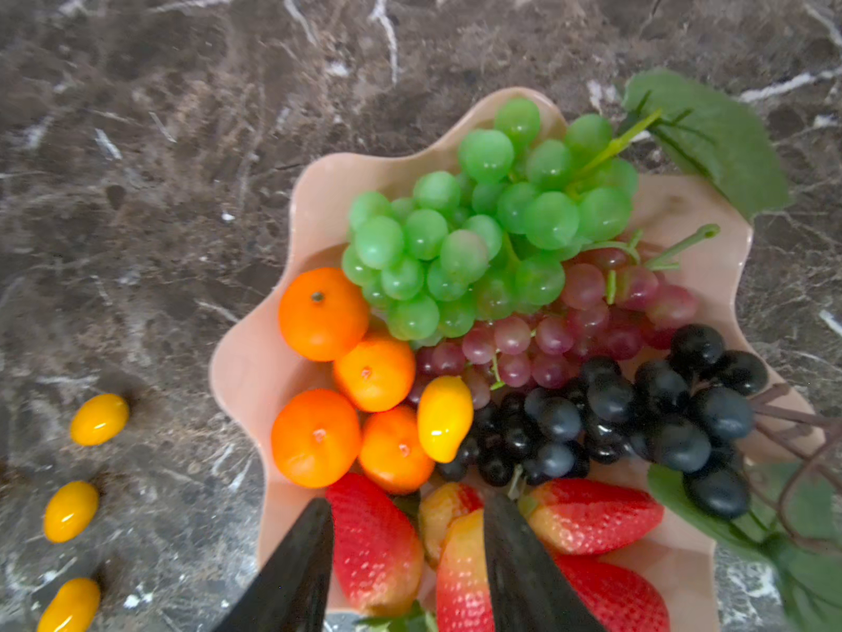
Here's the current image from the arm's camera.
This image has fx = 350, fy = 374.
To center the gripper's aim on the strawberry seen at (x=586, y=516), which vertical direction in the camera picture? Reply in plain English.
The gripper should go down.
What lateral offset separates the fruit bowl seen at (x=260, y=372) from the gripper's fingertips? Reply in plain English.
Maybe 2.9 inches to the left.
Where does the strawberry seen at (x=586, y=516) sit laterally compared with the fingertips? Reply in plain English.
Maybe 3.1 inches to the right.
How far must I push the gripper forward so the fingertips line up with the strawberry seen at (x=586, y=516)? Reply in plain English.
Looks like 1.5 inches.
